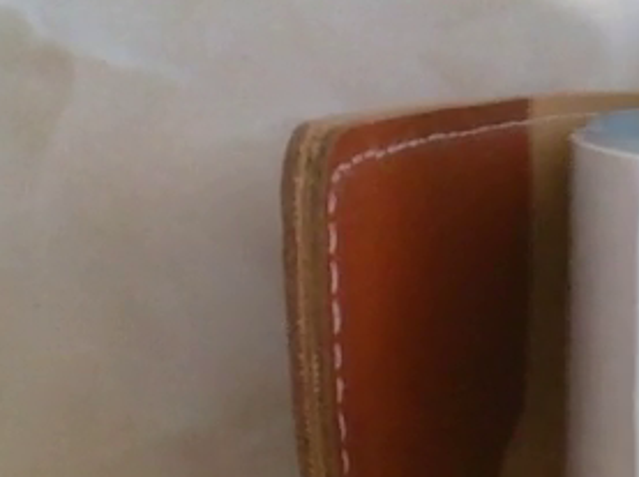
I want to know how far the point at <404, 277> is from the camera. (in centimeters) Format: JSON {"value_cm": 10.2}
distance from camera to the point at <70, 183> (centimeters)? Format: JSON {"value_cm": 10.0}
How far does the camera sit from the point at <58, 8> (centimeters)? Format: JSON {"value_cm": 9.8}
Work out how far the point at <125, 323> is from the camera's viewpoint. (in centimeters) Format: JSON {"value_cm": 10.5}
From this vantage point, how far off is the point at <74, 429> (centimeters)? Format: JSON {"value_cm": 10.4}
